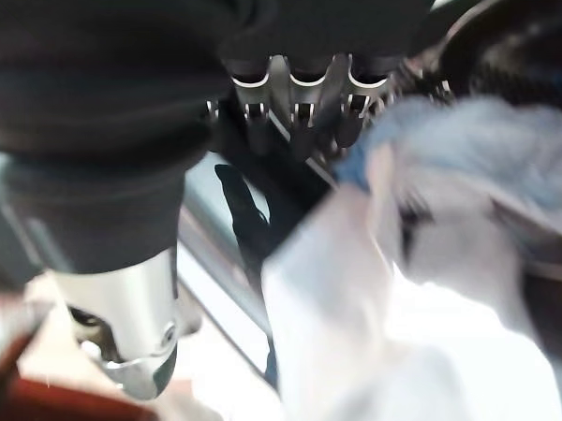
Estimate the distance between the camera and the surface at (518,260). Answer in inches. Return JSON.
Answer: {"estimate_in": 6.4}
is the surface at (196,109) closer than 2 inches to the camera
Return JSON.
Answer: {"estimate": false}
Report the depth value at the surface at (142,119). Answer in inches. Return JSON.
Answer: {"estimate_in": 2.2}
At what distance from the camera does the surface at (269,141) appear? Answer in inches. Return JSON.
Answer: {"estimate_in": 6.8}
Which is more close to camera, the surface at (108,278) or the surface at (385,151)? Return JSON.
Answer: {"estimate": "surface at (108,278)"}
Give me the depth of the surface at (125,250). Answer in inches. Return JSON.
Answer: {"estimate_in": 2.9}
